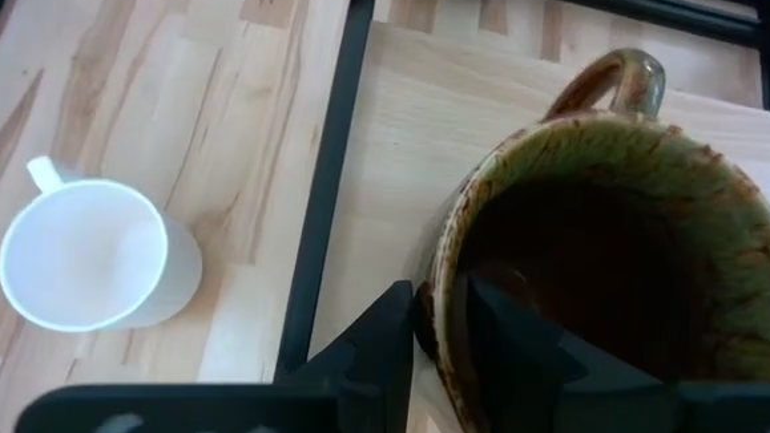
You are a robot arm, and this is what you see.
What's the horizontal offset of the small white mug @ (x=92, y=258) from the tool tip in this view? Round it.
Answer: 9 inches to the left
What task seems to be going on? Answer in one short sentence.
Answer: The gripper seems to be grasping a glazed mug by its rim.
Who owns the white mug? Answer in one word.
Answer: Unknown
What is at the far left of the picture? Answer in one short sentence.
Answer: It is a small white mug.
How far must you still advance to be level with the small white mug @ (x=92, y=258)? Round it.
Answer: around 7 inches
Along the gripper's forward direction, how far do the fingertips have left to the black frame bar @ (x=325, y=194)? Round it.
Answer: around 3 inches
